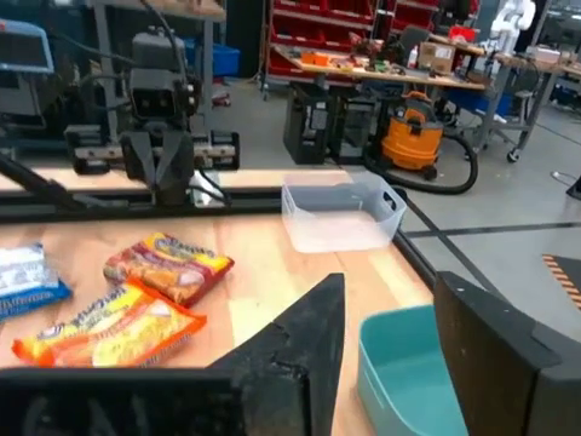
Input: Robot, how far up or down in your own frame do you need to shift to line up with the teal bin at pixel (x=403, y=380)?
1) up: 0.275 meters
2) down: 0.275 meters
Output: 2
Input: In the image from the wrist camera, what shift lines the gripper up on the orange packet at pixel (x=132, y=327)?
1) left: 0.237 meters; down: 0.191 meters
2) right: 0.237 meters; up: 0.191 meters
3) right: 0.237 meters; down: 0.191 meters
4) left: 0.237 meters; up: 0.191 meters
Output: 1
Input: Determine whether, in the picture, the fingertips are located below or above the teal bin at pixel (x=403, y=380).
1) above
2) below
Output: 1
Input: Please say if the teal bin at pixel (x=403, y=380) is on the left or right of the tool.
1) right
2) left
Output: 1
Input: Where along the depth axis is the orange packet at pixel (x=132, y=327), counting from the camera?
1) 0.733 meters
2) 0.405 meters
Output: 2
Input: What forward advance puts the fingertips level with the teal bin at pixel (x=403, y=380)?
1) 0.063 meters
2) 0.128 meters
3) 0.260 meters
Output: 3
